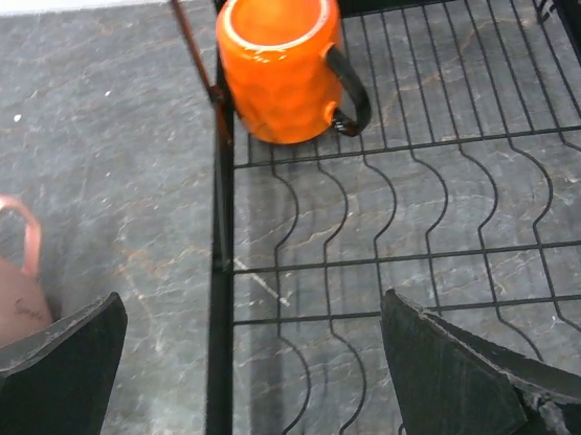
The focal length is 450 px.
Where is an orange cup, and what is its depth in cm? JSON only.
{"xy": [285, 63], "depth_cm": 28.9}
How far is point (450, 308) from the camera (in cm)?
29.3
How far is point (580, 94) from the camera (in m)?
0.34
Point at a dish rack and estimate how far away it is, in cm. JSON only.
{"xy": [504, 204], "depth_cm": 31.3}
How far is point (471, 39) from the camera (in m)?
0.39
